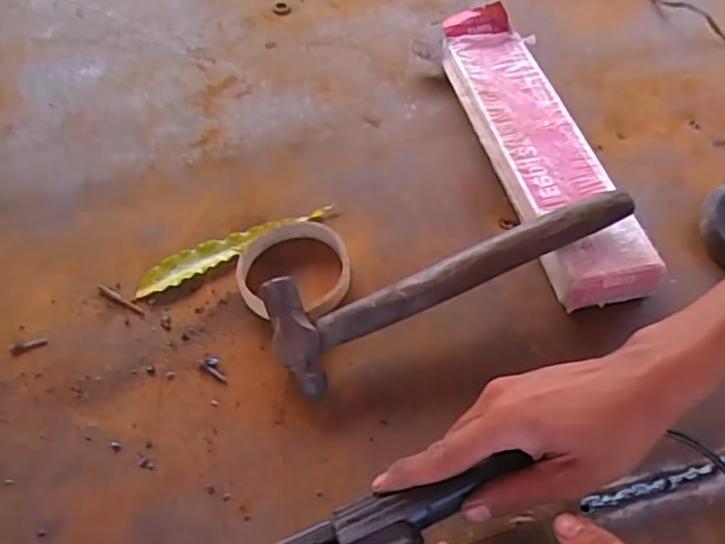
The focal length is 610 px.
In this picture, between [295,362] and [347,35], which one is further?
[347,35]

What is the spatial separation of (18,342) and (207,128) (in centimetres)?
25.4

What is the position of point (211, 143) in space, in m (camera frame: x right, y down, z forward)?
(-0.143, -0.122, 0.580)

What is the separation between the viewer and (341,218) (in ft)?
1.76

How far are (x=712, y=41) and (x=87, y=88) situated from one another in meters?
0.68

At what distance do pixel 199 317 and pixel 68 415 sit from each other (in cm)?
11.3

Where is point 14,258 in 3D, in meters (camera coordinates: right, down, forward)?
(-0.285, -0.011, 0.505)

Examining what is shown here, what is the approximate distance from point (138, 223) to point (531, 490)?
0.38m

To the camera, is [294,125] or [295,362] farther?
[294,125]

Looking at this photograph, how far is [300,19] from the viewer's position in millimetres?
709

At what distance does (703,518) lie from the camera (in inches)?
15.62

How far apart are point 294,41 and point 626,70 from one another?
36.9cm

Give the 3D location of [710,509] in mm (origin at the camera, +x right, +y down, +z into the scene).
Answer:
(227, 155, 399)

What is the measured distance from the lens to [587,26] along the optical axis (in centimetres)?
69.6

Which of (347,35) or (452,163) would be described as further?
(347,35)

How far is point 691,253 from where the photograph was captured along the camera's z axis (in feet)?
1.70

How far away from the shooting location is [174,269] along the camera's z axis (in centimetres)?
50.1

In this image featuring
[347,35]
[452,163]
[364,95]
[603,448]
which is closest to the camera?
[603,448]

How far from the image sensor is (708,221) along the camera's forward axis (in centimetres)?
51.8

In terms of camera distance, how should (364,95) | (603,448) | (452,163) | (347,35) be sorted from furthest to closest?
(347,35) > (364,95) > (452,163) > (603,448)

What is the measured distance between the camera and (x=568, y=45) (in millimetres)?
676

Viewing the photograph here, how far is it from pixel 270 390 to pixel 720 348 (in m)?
0.29

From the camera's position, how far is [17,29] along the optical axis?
2.205 feet
